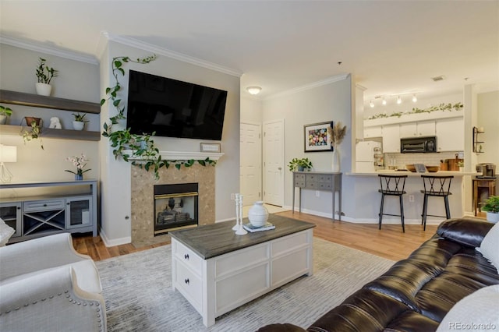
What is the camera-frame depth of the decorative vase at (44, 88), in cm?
333.2
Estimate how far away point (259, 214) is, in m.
2.131
